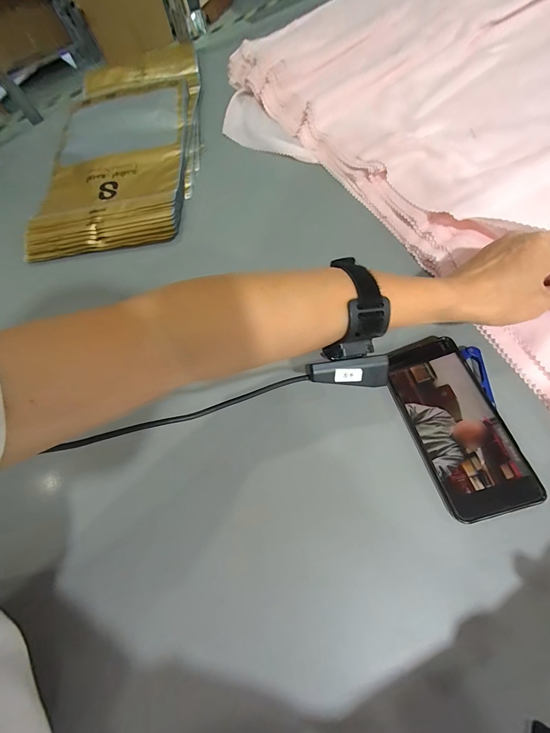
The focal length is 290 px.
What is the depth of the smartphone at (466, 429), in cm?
27.9
